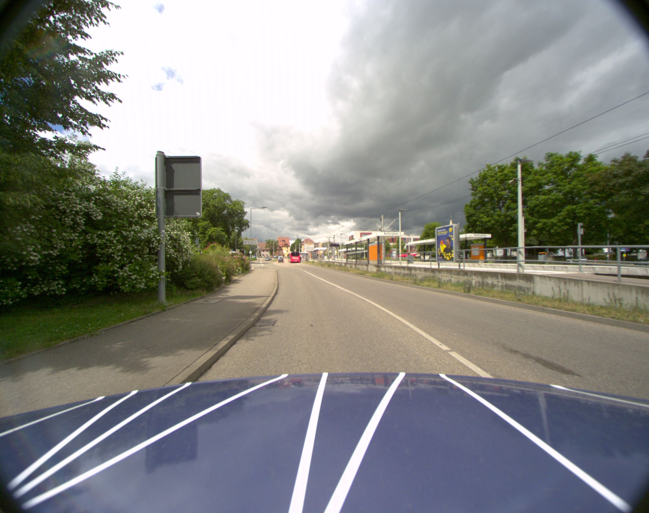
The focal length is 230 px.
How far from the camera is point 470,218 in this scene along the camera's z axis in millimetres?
29827

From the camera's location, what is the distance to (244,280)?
50.8 ft

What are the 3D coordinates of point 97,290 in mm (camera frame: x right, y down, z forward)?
(-6361, 885, 6356)

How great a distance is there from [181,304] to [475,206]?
1341 inches

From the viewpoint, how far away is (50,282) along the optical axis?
231 inches

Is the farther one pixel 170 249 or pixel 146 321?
pixel 170 249

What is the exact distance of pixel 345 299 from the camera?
9054 millimetres

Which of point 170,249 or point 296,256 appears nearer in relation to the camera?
point 170,249

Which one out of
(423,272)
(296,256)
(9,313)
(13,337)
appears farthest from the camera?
(296,256)

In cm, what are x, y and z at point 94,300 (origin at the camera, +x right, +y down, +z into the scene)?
(-726, 129, 715)

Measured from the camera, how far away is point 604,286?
5.77m

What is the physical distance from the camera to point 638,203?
1532 centimetres

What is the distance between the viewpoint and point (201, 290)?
9782 mm

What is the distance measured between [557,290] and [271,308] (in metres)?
8.77

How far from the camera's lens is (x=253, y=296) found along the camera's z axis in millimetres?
9533

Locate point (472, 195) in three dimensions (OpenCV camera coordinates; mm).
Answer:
(19823, -8573, 30793)

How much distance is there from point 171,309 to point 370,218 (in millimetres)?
27237

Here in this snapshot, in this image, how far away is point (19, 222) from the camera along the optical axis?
497cm

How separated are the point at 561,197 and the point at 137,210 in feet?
104

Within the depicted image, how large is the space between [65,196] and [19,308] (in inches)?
130

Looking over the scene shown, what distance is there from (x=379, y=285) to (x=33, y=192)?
12.5 metres

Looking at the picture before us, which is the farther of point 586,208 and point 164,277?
point 586,208

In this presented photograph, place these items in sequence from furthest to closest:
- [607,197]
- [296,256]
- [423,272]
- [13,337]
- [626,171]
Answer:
[296,256] → [607,197] → [626,171] → [423,272] → [13,337]
